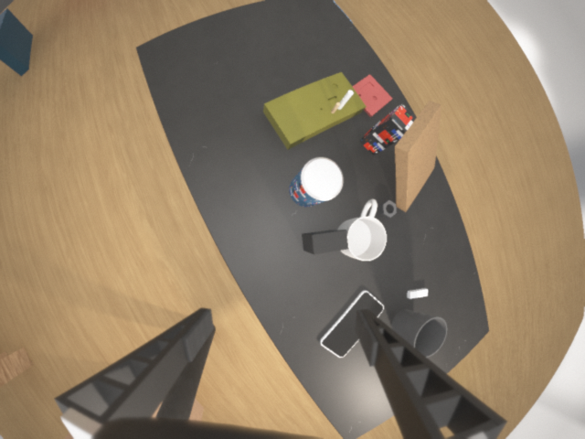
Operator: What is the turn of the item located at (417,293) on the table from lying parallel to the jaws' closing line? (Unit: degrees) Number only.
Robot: 1
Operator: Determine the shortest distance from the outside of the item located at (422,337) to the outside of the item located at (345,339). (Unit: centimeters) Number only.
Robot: 4.2
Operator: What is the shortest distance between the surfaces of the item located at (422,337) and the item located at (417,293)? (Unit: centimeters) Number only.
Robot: 2.8
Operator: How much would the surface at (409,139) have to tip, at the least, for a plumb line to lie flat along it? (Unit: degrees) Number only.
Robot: 51
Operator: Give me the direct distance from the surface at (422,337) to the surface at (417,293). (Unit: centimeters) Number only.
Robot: 10.4
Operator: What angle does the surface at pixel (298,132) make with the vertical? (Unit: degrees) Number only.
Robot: 90
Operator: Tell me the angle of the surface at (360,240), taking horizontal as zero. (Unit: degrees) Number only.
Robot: 0
